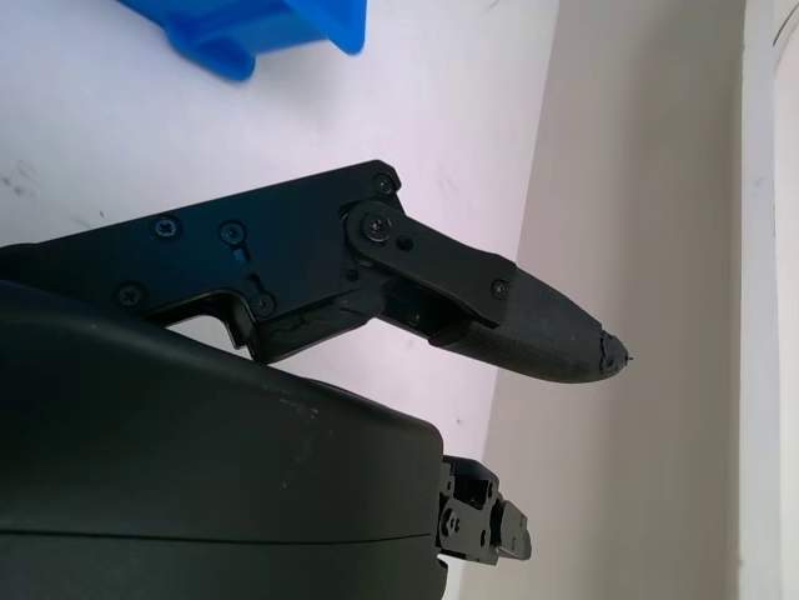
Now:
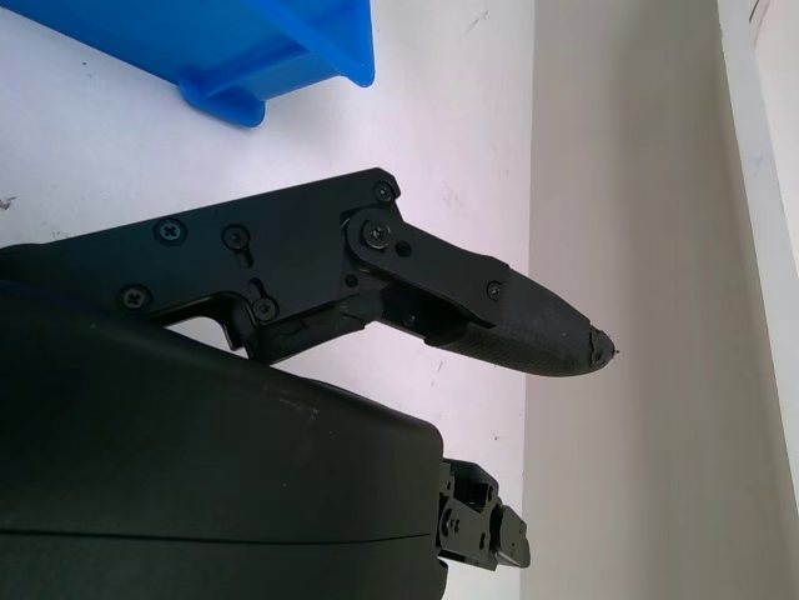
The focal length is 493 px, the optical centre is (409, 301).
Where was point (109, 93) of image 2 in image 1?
[89, 27]
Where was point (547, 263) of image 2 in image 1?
[541, 256]
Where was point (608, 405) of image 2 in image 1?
[575, 405]
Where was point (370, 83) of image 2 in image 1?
[358, 52]
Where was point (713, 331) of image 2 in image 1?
[687, 346]
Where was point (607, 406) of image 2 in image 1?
[573, 406]
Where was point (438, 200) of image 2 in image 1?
[431, 180]
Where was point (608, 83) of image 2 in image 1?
[624, 84]
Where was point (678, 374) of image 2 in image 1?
[647, 383]
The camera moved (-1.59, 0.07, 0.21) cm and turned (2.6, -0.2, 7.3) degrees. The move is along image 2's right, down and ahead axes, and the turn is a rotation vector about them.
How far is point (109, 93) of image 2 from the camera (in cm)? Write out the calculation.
Same point in image 1: (89, 27)
Lens distortion: small
Corrected for the turn = (89, 27) rotated by (-2.6, 0.2, -7.3) degrees = (68, 97)
Shift in x = 68 - 109 = -41 px
Pixels from centre = 68 - 409 = -341 px
Depth = (focal length × move right - pixels from centre × move ahead) / shift = (493 × (-1.59) - (-341) × 0.21) / (-41) = (-783.87 - (-71.61)) / (-41) = -712.26 / (-41) = 17.4 cm
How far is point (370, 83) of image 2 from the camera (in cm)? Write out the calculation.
Same point in image 1: (358, 52)
Lens distortion: small
Corrected for the turn = (358, 52) rotated by (-2.6, 0.2, -7.3) degrees = (332, 88)
Shift in x = 332 - 370 = -38 px
Pixels from centre = 332 - 409 = -77 px
Depth = (focal length × move right - pixels from centre × move ahead) / shift = (493 × (-1.59) - (-77) × 0.21) / (-38) = (-783.87 - (-16.17)) / (-38) = -767.7 / (-38) = 20.2 cm
